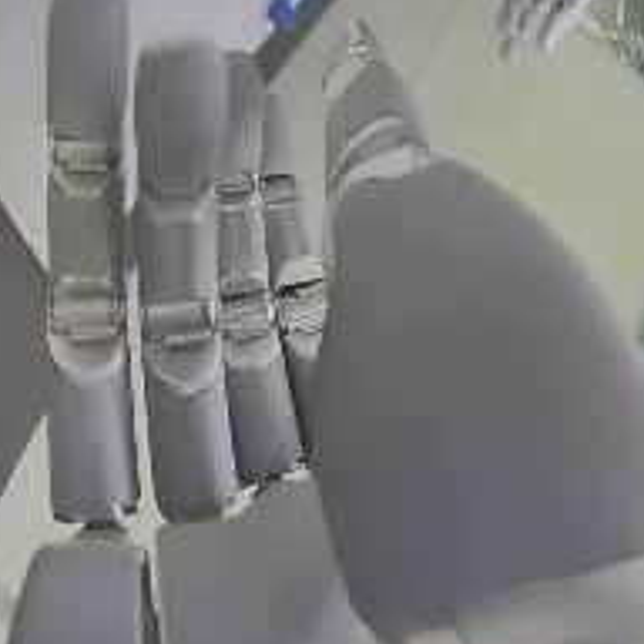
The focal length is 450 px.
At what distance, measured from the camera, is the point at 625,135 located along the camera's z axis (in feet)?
3.345

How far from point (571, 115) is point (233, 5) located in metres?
1.074

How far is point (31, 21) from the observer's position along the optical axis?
0.377 ft

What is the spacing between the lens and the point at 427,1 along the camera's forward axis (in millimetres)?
976

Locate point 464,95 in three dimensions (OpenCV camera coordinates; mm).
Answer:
(344, -436, 999)

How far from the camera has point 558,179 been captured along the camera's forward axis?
102.6cm

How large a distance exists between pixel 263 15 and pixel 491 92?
86.9 centimetres

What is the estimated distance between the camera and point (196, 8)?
0.696 ft

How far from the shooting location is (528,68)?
3.262 feet

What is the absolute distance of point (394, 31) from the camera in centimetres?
97.6

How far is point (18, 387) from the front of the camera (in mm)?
307

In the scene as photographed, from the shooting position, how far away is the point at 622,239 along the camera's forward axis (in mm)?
1054

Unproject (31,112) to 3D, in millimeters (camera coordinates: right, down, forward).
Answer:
(-110, -56, 144)

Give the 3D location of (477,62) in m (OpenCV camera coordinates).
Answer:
(0.384, -0.511, 0.993)
